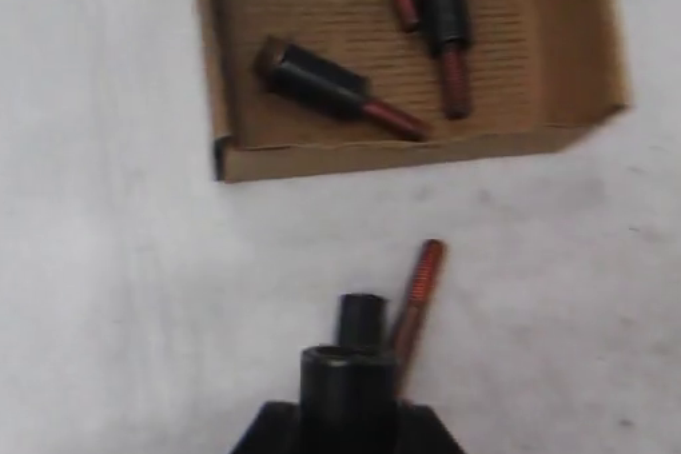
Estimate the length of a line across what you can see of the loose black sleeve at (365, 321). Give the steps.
Physical size ≈ 1.7 cm
Edges: (338, 318), (383, 324)
Apparent size = √((383 − 338)² + (324 − 318)²) = 45 px
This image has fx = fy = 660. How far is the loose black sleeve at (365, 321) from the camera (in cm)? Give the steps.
Depth = focal length × physical size ÷ apparent size = 660 × 1.7 ÷ 45 = 24.9 cm
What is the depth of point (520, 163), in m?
0.29
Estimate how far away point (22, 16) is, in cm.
25.7
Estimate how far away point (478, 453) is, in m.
0.27
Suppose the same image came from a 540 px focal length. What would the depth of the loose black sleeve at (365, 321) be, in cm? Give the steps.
Depth = focal length × physical size ÷ apparent size = 540 × 1.7 ÷ 45 = 20.4 cm
